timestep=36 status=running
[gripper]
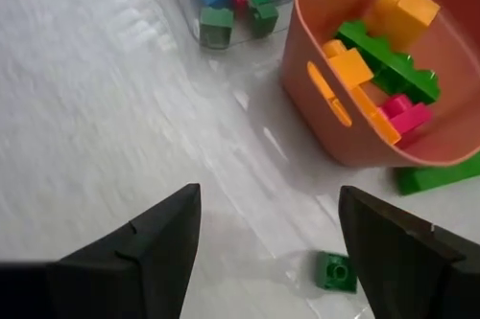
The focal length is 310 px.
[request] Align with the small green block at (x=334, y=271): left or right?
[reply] Right.
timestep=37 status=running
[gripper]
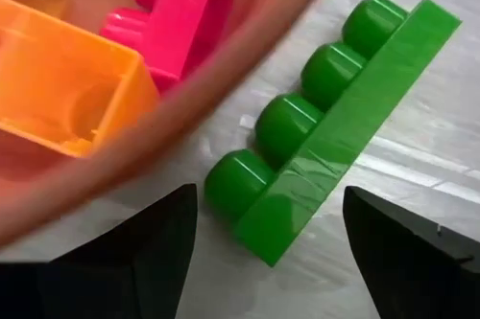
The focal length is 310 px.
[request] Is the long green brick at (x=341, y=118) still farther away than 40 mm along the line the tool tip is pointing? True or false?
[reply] False.
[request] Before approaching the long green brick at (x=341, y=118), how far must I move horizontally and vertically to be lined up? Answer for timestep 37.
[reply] Roughly 28 mm right and 23 mm up.
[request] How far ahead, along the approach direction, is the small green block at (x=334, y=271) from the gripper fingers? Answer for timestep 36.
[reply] Roughly 134 mm ahead of the tips.
